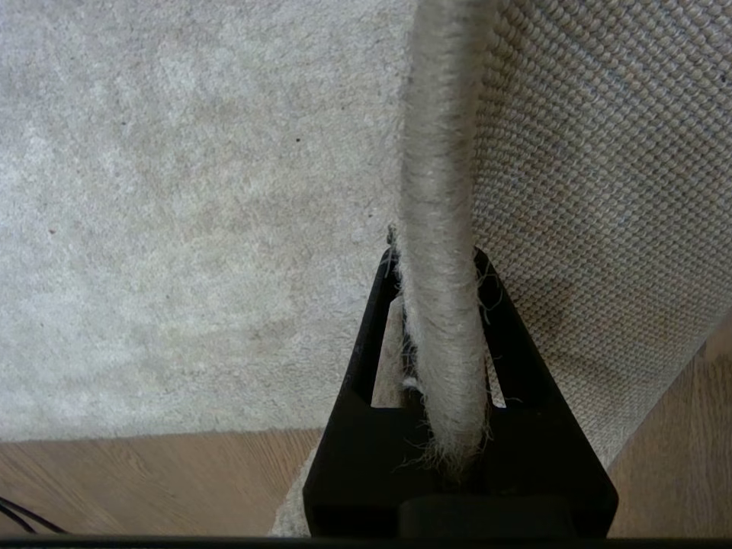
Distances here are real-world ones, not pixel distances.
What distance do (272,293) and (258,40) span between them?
150mm

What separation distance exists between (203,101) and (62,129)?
0.282 ft

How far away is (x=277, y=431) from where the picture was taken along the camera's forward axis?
1.342 ft

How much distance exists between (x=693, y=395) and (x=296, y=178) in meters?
0.322

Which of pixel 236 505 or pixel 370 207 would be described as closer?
pixel 370 207

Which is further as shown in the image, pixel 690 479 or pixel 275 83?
pixel 690 479

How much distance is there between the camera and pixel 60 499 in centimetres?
57.5

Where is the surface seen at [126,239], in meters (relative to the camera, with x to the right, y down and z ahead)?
(-0.145, -0.022, 0.314)

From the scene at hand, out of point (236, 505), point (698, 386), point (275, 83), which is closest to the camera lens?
point (275, 83)

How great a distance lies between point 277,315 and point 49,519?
51.4 cm

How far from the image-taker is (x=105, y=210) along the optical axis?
0.303 m

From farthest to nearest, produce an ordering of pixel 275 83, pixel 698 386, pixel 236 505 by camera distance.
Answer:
pixel 236 505, pixel 698 386, pixel 275 83

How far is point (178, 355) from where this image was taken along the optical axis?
0.372 metres

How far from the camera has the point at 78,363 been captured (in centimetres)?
40.1

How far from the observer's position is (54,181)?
0.973 ft

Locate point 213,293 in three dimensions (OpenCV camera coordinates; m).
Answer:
(-0.097, 0.012, 0.328)

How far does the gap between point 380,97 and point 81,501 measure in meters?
0.575

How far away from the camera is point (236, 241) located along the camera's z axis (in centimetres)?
29.9

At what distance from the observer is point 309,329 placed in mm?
332

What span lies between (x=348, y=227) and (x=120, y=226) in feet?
0.463

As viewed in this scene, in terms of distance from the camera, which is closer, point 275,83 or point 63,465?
point 275,83

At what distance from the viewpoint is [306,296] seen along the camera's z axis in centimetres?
31.6

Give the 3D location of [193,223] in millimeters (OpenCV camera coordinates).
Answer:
(-99, -30, 297)
